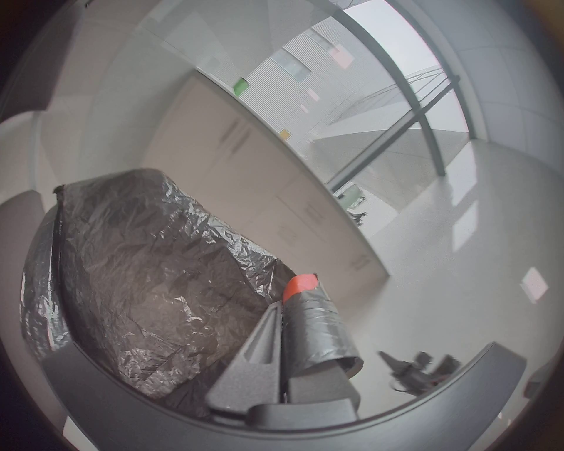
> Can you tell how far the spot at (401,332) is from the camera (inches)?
Looks like 31.2 inches.
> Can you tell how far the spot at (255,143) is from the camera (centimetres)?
About 69.7 centimetres from the camera.
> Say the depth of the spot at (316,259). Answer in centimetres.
The camera is 106.8 centimetres from the spot at (316,259).
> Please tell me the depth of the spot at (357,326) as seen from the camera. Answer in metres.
I'd estimate 1.100 metres.
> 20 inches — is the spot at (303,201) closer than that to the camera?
no
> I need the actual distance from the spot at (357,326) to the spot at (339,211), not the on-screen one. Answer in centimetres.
I'd say 104.8 centimetres.
